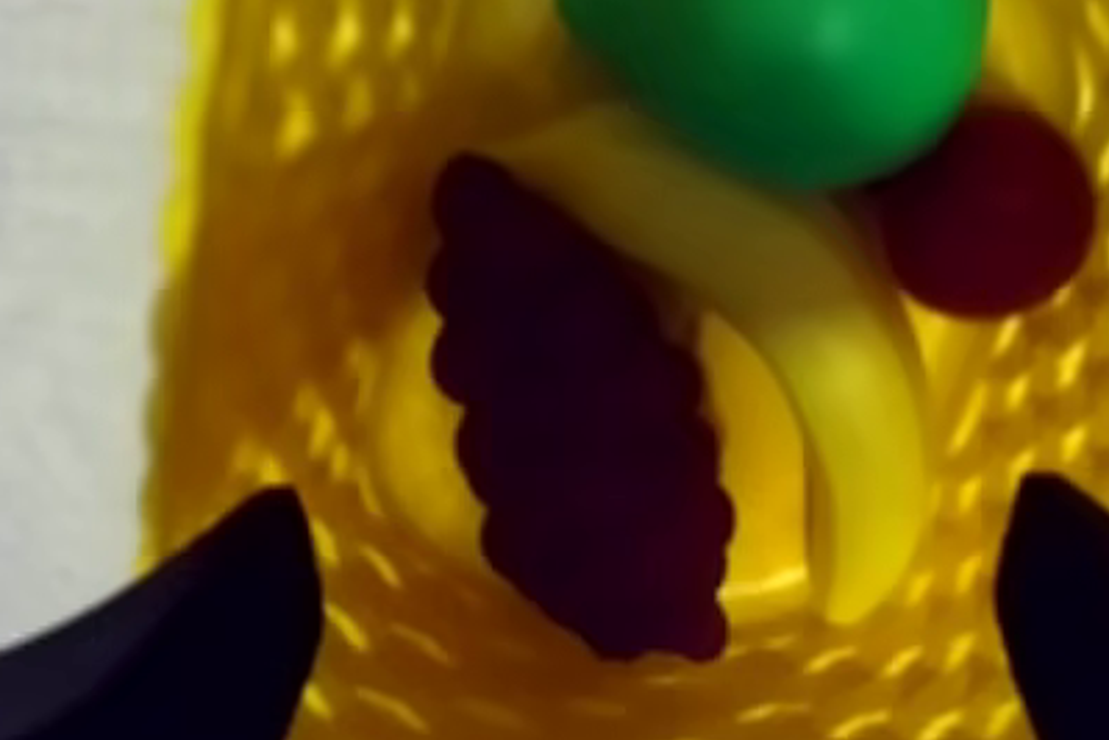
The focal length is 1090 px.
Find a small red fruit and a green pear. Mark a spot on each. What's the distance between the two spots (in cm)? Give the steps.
Small red fruit: pixel (988, 210), depth ≈ 20.2 cm
Green pear: pixel (796, 1), depth ≈ 16.5 cm
Offset in the image plane ≈ 5.0 cm
Depth offset = 20.2 − 16.5 = 3.7 cm
Straight-line distance = √(offset in the image plane² + depth offset²) = √(5.0² + 3.7²) = 6.2 cm
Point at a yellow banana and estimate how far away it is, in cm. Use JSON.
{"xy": [810, 340], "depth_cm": 21.6}
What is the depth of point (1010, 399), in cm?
23.6
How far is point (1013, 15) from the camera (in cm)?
21.5
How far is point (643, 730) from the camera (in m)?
0.223
